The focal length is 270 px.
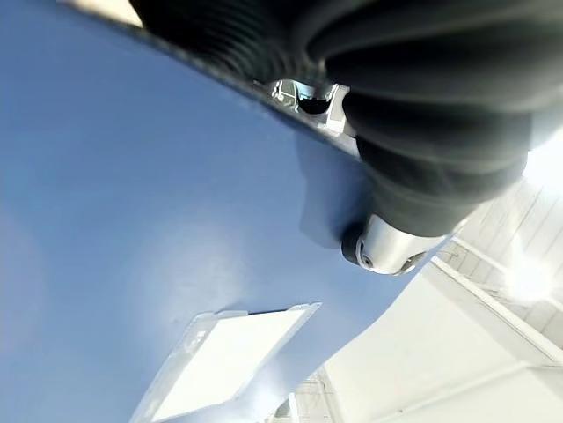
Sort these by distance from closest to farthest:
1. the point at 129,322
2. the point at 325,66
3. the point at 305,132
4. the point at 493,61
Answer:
the point at 493,61 < the point at 325,66 < the point at 305,132 < the point at 129,322

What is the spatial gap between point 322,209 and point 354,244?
0.019 metres

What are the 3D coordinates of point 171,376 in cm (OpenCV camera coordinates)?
(-5.8, 7.5, 13.8)

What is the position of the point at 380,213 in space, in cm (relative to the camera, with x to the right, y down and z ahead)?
(2.8, -0.4, 8.3)

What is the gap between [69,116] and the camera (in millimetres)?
63

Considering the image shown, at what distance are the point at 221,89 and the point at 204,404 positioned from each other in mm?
183

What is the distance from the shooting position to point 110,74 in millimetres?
60

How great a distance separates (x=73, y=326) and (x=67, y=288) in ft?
0.061

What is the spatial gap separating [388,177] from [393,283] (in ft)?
0.328

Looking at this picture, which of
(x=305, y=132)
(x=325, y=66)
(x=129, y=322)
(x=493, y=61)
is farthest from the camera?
(x=129, y=322)

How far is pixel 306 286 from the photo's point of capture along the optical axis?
132 mm

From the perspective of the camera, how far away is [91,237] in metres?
0.080

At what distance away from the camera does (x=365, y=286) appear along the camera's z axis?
14.6cm

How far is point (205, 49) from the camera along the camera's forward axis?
70mm

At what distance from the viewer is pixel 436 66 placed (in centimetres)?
4.3

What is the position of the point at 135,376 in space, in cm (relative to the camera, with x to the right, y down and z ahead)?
(-7.0, 6.9, 12.7)

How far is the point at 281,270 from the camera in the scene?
0.122 meters

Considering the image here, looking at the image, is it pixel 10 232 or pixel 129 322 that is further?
pixel 129 322

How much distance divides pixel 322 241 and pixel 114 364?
103 mm

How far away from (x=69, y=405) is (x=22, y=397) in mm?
20

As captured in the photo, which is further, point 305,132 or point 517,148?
point 305,132

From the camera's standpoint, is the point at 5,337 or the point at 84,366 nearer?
the point at 5,337

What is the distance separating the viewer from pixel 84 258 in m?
0.084
